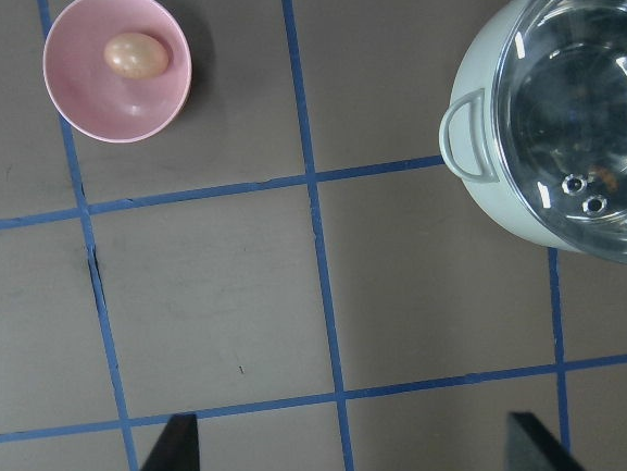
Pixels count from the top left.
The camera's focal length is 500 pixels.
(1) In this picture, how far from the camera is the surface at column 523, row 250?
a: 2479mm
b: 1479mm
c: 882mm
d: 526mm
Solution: d
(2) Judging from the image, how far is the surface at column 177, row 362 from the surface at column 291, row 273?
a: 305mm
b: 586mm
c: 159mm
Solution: c
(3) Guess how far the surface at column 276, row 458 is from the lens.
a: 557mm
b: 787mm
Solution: a
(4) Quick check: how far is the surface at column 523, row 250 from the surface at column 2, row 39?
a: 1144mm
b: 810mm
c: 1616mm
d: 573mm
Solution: d
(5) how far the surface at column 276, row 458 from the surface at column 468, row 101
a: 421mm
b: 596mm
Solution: a
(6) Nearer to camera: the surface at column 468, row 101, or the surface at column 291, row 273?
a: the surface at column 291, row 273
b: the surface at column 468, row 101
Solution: b
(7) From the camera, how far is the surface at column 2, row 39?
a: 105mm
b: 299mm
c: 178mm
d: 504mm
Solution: d
